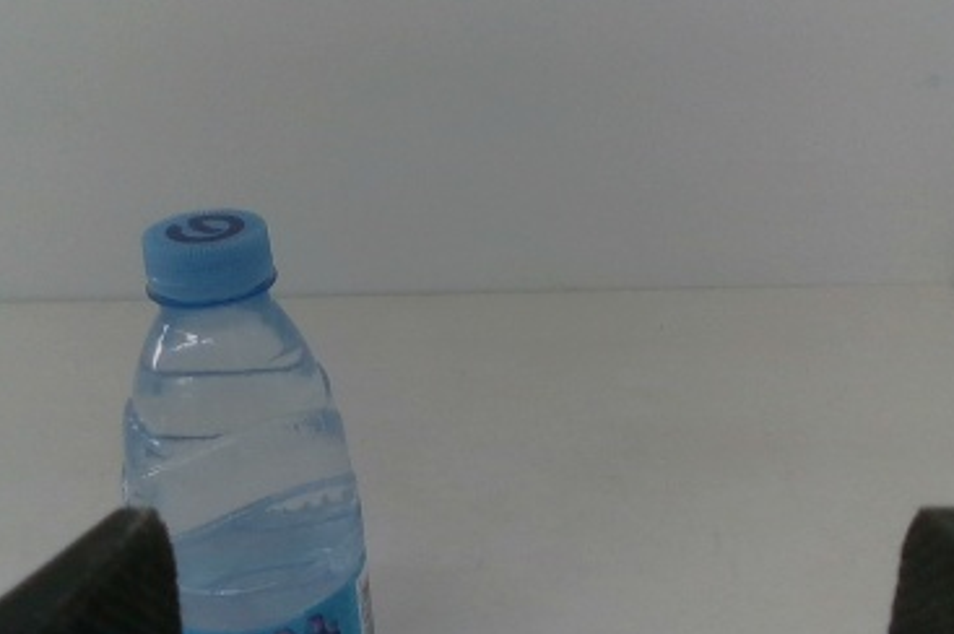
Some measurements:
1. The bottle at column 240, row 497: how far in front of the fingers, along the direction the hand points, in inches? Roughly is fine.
7
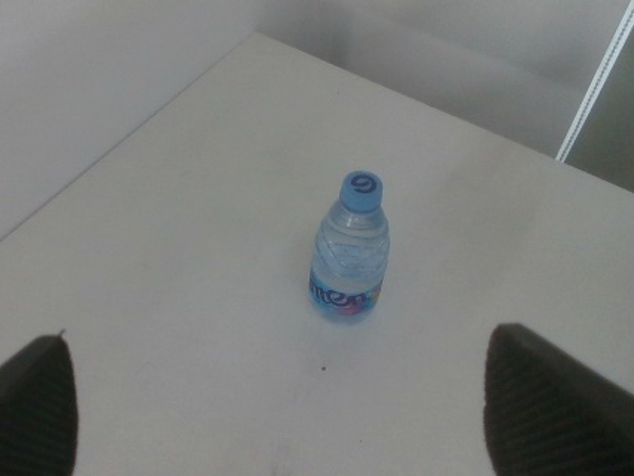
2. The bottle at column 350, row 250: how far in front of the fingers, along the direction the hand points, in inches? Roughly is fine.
15
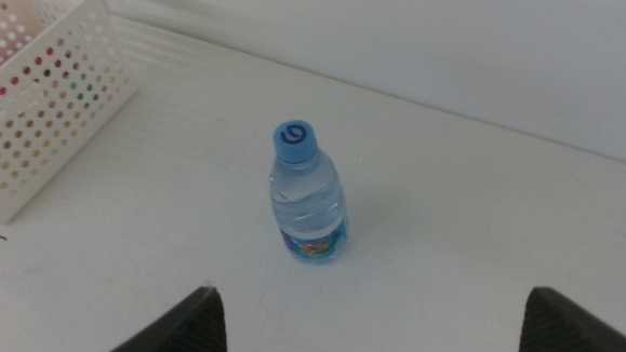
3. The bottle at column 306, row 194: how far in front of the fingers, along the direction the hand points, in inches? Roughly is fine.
11
